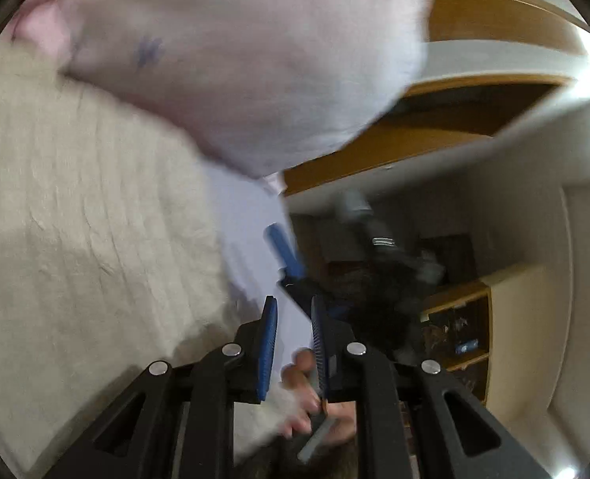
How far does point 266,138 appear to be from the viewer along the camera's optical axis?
306 mm

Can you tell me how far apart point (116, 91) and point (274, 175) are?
14.15 inches

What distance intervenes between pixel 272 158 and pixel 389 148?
130.6 cm

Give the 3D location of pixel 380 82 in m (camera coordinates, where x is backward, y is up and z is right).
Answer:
(-0.263, 0.209, 0.112)

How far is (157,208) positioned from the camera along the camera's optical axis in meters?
0.19

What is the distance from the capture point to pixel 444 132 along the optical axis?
1323 millimetres

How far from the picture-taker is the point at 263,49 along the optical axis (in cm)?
15.0

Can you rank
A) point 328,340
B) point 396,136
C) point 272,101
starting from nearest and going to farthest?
point 328,340 < point 272,101 < point 396,136

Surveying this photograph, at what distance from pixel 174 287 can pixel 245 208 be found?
0.20 meters

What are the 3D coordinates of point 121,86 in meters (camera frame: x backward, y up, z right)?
(-0.128, 0.123, -0.137)

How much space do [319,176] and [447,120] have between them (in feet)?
3.38

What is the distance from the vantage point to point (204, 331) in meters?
0.20

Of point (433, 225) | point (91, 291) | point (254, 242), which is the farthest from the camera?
point (433, 225)

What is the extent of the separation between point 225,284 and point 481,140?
72.48 inches

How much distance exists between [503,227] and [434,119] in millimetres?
1368

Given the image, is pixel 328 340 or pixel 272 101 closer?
pixel 328 340

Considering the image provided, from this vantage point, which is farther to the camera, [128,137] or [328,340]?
[128,137]

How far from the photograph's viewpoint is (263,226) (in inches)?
15.87

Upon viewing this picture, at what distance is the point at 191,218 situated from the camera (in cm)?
23.2

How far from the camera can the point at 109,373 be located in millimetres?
96

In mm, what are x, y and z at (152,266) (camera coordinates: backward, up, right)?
(-165, -21, -110)

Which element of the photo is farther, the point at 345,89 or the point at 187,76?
the point at 345,89

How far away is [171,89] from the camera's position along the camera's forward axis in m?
0.16
